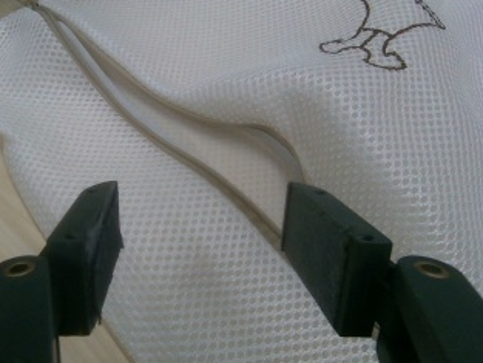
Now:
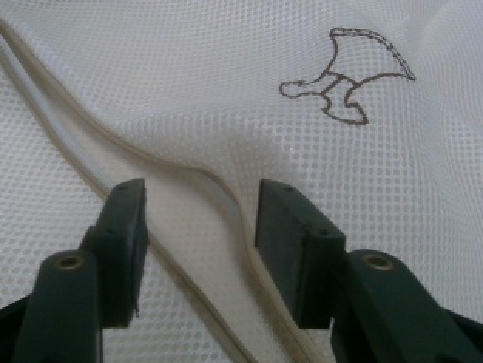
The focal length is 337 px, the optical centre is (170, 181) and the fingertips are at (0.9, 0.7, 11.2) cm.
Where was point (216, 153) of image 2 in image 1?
[272, 107]
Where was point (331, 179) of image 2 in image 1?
[379, 117]
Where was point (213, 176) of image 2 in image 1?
[268, 129]
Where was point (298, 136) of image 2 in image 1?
[346, 83]
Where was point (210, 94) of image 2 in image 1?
[258, 61]
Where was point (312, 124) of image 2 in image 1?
[356, 72]
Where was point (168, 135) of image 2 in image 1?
[226, 96]
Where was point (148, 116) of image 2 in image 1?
[205, 83]
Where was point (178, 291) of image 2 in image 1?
[251, 225]
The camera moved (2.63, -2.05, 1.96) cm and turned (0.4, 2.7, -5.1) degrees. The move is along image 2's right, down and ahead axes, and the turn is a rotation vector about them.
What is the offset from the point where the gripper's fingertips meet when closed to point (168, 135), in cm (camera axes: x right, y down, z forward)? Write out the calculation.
Match in image 1: (226, 96)
Lens distortion: small
Corrected for the turn = (226, 96) rotated by (-0.4, -2.7, 5.1) degrees = (217, 104)
Parallax in x = 217 − 168 = 49 px
Pixels from centre = 217 − 170 = 47 px
Depth = (focal length × move right − pixels from centre × move ahead) / parallax = (337 × 2.63 − 47 × 1.96) / 49 = (886.31 − 92.12) / 49 = 794.19 / 49 = 16.2 cm
Right of the camera = (x − centre x) × depth / focal length = (168 − 170) × 16.2 / 337 = -0.1 cm
Down from the camera = (y − centre y) × depth / focal length = (135 − 181) × 16.2 / 337 = -2.2 cm
Offset = (right, down, depth) − fingertips = (-0.1, -2.2, 16.2) − (0.9, 0.7, 11.2) = (-1.0, -2.9, 5.0) cm
Would closing now pinch that exact spot? no
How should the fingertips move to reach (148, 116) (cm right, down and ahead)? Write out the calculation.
Match in image 1: (205, 83)
Lens distortion: small
Corrected for the turn = (205, 83) rotated by (-0.4, -2.7, 5.1) degrees = (197, 89)
Parallax in x = 197 − 148 = 49 px
Pixels from centre = 197 − 170 = 27 px
Depth = (focal length × move right − pixels from centre × move ahead) / parallax = (337 × 2.63 − 27 × 1.96) / 49 = (886.31 − 52.92) / 49 = 833.39 / 49 = 17.0 cm
Right of the camera = (x − centre x) × depth / focal length = (148 − 170) × 17.0 / 337 = -1.1 cm
Down from the camera = (y − centre y) × depth / focal length = (116 − 181) × 17.0 / 337 = -3.3 cm
Offset = (right, down, depth) − fingertips = (-1.1, -3.3, 17.0) − (0.9, 0.7, 11.2) = (-2.0, -4.0, 5.8) cm
Would closing now pinch that exact spot? no
